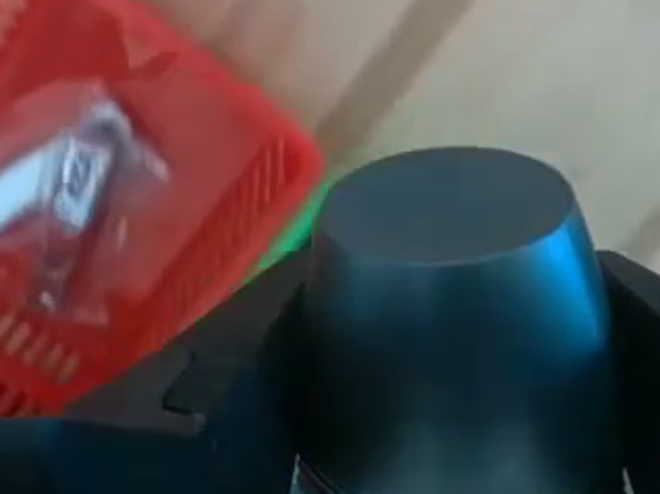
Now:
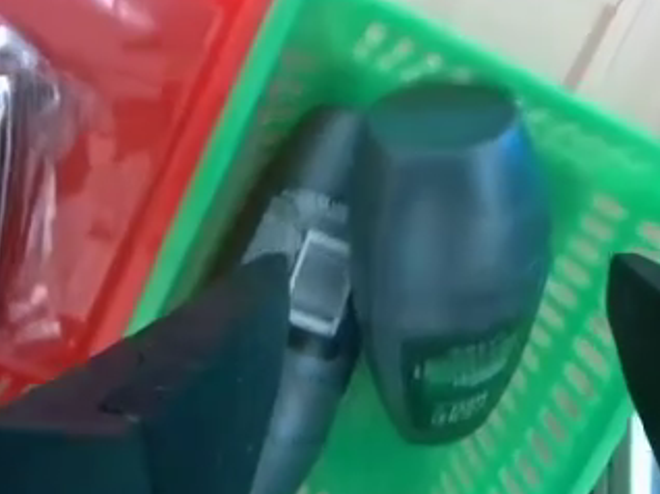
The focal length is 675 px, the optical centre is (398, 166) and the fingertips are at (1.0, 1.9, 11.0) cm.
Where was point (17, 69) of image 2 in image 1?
[116, 138]
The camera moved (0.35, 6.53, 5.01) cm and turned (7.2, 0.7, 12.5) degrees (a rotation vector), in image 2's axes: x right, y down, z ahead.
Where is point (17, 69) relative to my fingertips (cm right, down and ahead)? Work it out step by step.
Match in image 1: (116, 138)
Lens distortion: small
Corrected for the turn = (116, 138) rotated by (-7.2, -0.7, -12.5) degrees = (114, 286)
Parallax in y = 286 - 69 = 217 px
Pixels from centre = 286 - 166 = 120 px
Depth = (focal length · move down - pixels from centre · move ahead) / parallax = (675 · 6.53 - 120 · 5.01) / 217 = (4407.75 - 601.2) / 217 = 3806.55 / 217 = 17.5 cm
Right of the camera = (x - centre x) · depth / focal length = (17 - 398) · 17.5 / 675 = -9.9 cm
Down from the camera = (y - centre y) · depth / focal length = (69 - 166) · 17.5 / 675 = -2.5 cm
From the fingertips = (right, down, depth) - fingertips = (-9.9, -2.5, 17.5) - (1.0, 1.9, 11.0) = (-10.9, -4.4, 6.5) cm
Between the fingers? no
